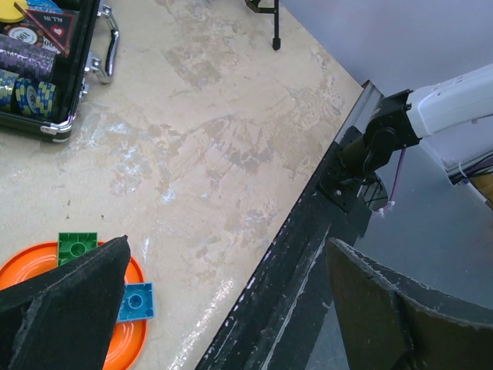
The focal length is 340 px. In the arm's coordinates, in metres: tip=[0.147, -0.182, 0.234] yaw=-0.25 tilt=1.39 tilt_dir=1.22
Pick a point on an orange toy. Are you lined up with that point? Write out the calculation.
Orange toy: pixel (34, 261)
Going straight down, the gripper lands at: (120, 318)
Error right in the picture ≈ -0.084 m
Error up in the picture ≈ 0.039 m
Picture right, in the arm's axes = (cos(yaw), sin(yaw)) = (cos(-0.25), sin(-0.25)) = (0.969, -0.247)
Picture up, in the arm's axes = (-sin(yaw), cos(yaw)) = (0.247, 0.969)
Move = error right × picture right + error up × picture up = -0.084 × (0.969, -0.247) + 0.039 × (0.247, 0.969) = (-0.072, 0.059) m
New position = tip + move = (0.147, -0.182) + (-0.072, 0.059) = (0.075, -0.123) m
Length of the move = √((-0.072)² + 0.059²) = 0.093 m
Lined up (within 0.02 m)? 0.093 ≥ 0.02, so no
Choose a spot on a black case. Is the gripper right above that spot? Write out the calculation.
Black case: pixel (82, 62)
Going straight down, the gripper lands at: (120, 318)
Error right in the picture ≈ -0.097 m
Error up in the picture ≈ 0.255 m
Picture right, in the arm's axes = (cos(yaw), sin(yaw)) = (cos(-0.25), sin(-0.25)) = (0.969, -0.247)
Picture up, in the arm's axes = (-sin(yaw), cos(yaw)) = (0.247, 0.969)
Move = error right × picture right + error up × picture up = -0.097 × (0.969, -0.247) + 0.255 × (0.247, 0.969) = (-0.031, 0.271) m
New position = tip + move = (0.147, -0.182) + (-0.031, 0.271) = (0.116, 0.089) m
Length of the move = √((-0.031)² + 0.271²) = 0.273 m
Lined up (within 0.02 m)? 0.273 ≥ 0.02, so no
